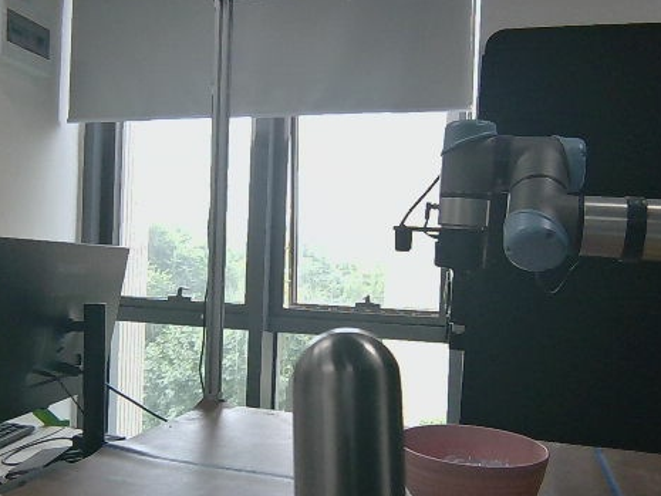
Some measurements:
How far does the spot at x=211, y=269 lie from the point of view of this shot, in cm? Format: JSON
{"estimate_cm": 147.8}
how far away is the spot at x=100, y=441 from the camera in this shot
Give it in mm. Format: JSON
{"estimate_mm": 1227}
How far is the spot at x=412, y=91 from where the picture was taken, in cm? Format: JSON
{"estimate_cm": 258.5}
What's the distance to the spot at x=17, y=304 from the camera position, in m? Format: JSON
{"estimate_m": 1.093}
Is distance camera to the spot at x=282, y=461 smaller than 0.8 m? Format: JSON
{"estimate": false}
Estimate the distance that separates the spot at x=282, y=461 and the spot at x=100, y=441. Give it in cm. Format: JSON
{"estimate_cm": 39.4}
